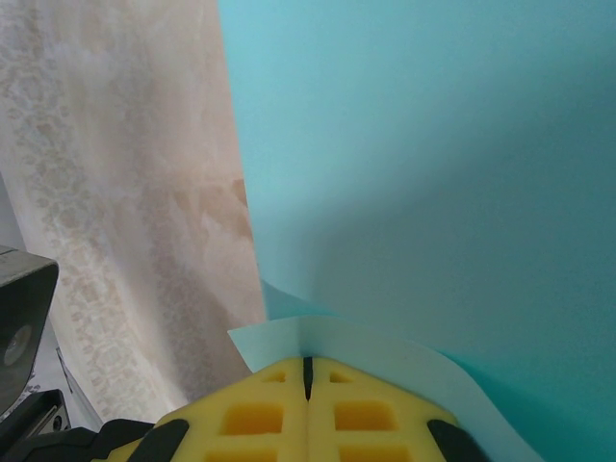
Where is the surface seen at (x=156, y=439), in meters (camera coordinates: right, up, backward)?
(-0.024, -0.032, -0.059)

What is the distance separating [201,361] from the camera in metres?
0.149

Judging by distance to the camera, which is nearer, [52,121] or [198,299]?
[198,299]

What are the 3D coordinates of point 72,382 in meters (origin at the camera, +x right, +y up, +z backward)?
(-0.333, -0.208, -0.529)

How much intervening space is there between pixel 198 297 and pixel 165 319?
4.4cm

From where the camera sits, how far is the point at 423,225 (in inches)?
2.41

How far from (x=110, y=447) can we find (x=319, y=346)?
0.260 feet

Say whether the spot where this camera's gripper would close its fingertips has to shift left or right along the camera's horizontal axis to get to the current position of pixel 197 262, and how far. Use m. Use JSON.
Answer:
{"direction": "left", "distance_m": 0.037}

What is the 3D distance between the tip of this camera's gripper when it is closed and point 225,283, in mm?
40

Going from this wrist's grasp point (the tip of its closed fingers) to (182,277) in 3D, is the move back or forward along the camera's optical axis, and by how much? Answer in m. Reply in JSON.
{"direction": "forward", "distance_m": 0.045}

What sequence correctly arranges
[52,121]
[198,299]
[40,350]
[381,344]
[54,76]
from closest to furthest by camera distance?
1. [381,344]
2. [198,299]
3. [54,76]
4. [52,121]
5. [40,350]

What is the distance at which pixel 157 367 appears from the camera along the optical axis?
197 millimetres

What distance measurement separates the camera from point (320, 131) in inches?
2.81

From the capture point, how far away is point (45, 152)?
0.242 m

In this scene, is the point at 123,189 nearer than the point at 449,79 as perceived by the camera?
No

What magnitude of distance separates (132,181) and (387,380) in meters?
0.121

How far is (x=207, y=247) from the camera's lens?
0.385 feet

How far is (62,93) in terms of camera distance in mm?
181

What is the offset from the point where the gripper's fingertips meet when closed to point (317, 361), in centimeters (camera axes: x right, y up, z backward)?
(0.1, 0.6, 0.7)

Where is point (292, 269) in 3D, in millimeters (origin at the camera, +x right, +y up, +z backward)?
(-4, -8, -89)

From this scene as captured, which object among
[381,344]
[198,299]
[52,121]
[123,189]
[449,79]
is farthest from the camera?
[52,121]

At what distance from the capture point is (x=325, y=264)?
0.265 ft

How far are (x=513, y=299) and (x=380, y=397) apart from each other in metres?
0.031

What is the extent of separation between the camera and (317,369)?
0.083 meters

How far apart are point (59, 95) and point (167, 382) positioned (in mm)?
153

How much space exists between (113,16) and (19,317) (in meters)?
0.094

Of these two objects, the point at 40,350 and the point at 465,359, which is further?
the point at 40,350
